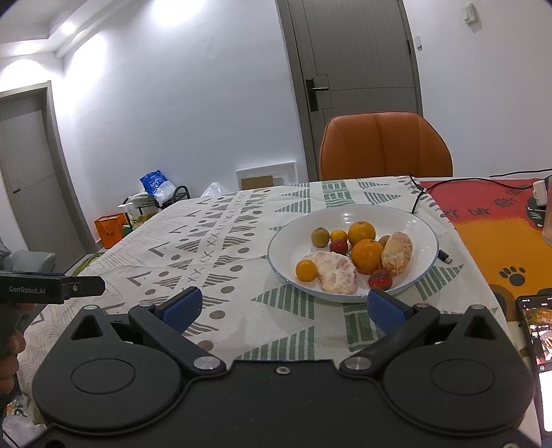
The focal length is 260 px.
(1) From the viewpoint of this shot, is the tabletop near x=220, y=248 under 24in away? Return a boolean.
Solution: True
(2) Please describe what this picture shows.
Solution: The picture shows a table with a patterned covering and a white bowl of round, fruit-like items, with black gripper parts in the foreground and a brown chair and grey doors in the background.
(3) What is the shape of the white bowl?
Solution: The white bowl is round.
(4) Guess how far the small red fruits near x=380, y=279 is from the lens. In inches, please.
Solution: 9.7
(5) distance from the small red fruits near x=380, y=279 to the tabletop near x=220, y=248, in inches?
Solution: 10.2
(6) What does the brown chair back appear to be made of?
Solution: Leather or imitation leather
